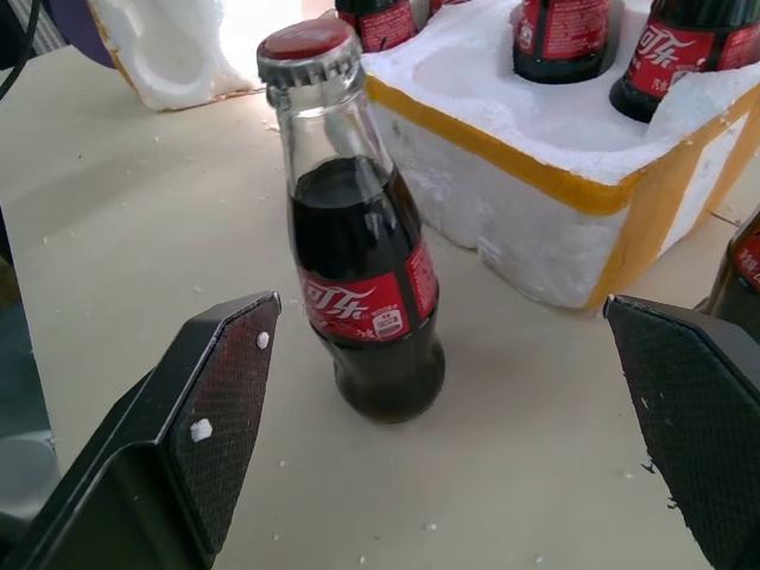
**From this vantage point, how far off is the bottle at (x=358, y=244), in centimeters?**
15 cm.

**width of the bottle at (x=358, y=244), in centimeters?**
5 cm.

